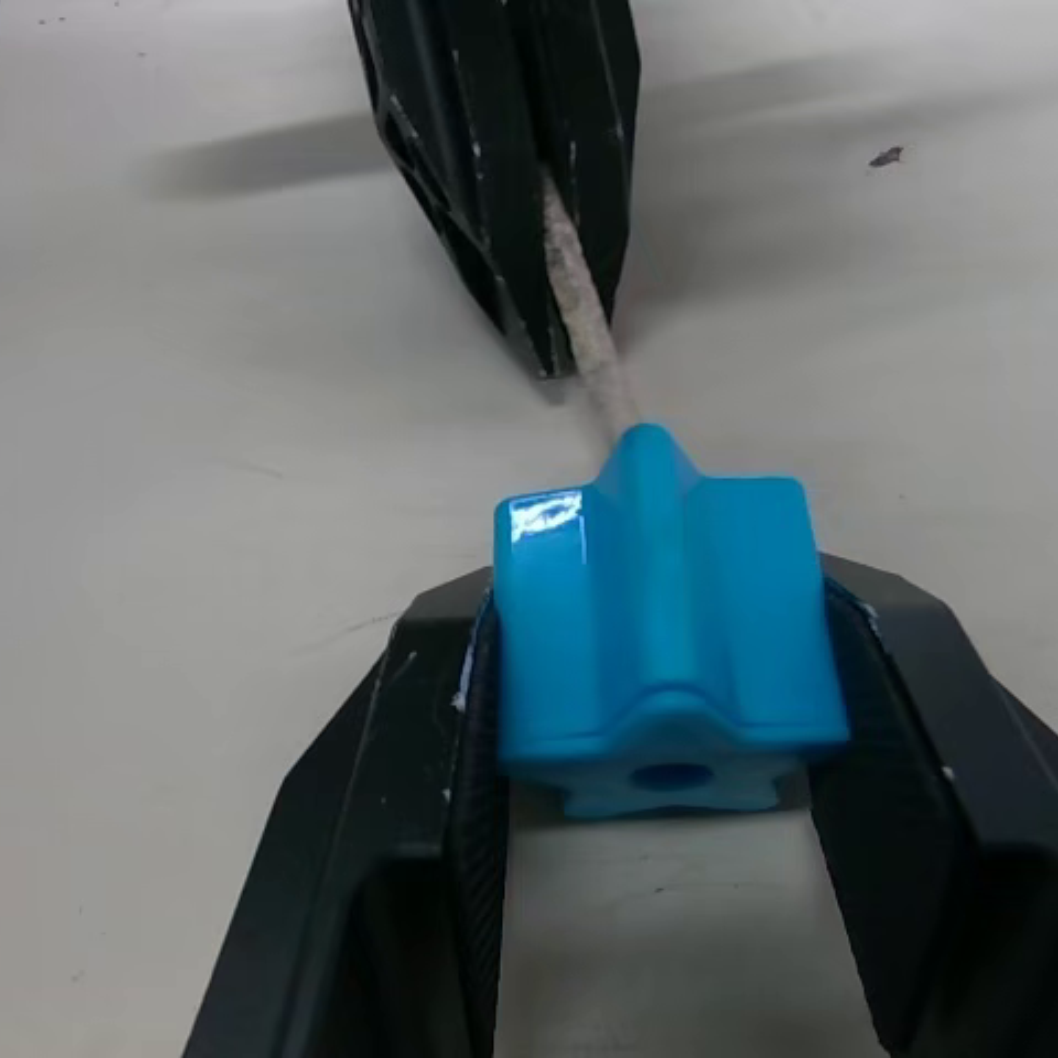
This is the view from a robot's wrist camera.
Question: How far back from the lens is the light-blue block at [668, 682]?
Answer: Approximately 72 mm

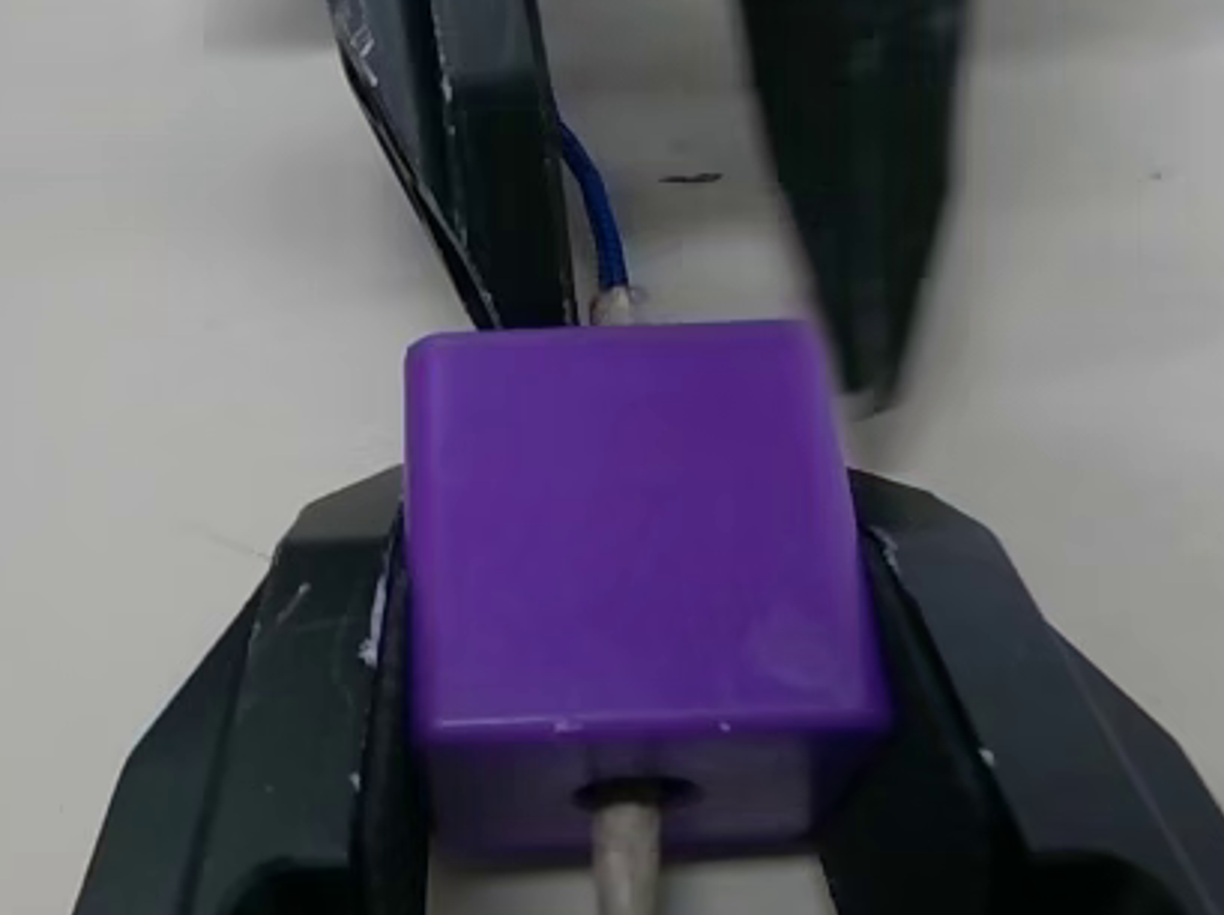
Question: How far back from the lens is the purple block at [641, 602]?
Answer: Approximately 72 mm

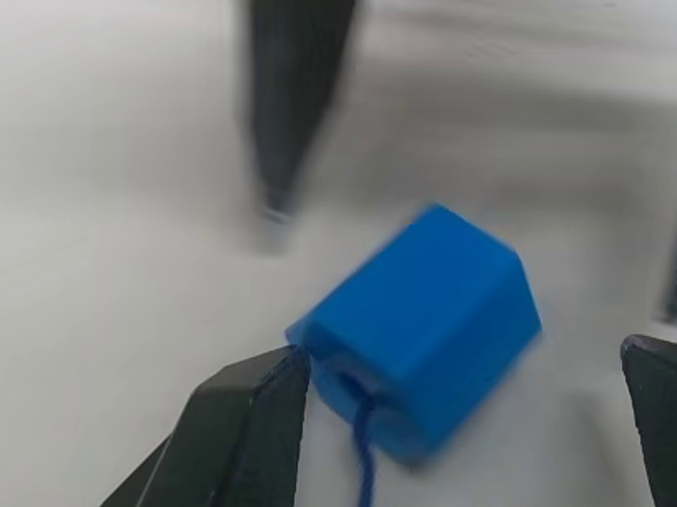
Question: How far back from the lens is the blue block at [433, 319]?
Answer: Approximately 100 mm

